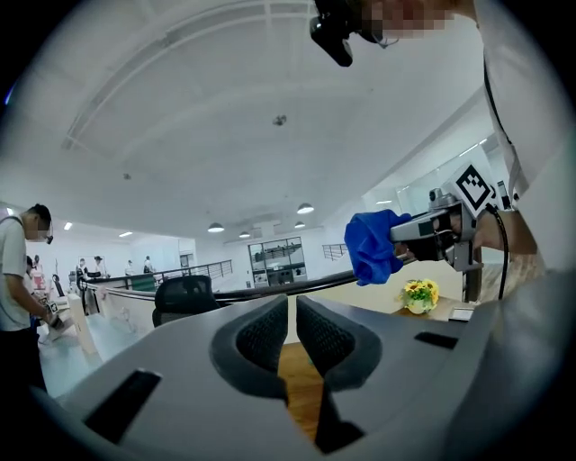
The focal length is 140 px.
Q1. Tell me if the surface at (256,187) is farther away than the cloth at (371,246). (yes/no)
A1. Yes

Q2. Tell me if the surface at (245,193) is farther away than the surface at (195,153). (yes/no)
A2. Yes

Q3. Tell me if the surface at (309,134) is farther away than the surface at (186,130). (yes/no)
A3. Yes

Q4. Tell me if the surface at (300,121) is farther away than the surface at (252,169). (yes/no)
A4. No

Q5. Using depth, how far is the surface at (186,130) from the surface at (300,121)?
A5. 2.13 metres

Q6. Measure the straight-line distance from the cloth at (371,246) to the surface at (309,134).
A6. 3.05 metres

